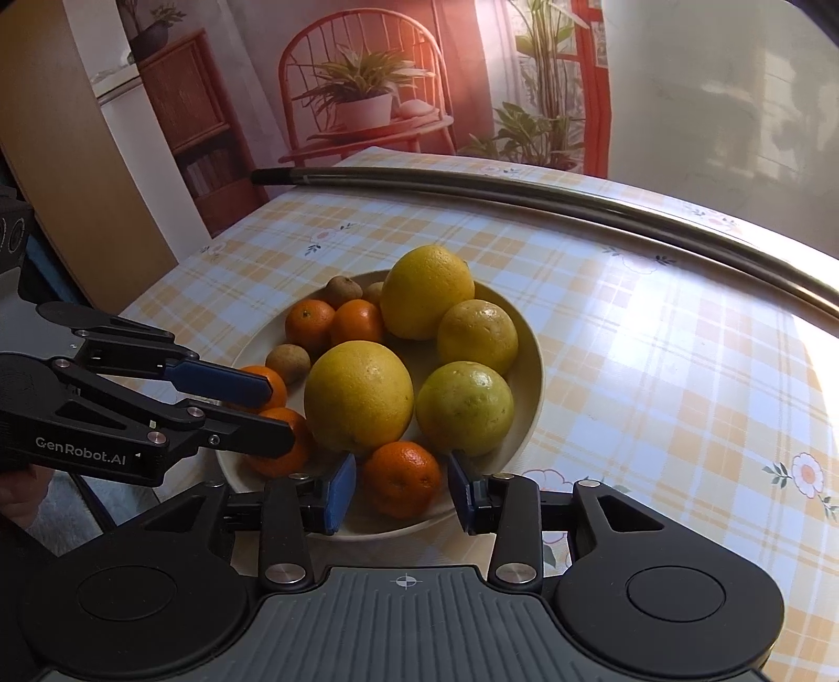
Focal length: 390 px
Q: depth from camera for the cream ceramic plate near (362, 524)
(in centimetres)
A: 17.1 cm
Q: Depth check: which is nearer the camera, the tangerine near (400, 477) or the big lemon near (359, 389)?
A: The tangerine
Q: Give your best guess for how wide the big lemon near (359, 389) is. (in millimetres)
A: 53 mm
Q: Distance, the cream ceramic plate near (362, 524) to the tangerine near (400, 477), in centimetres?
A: 3.8 cm
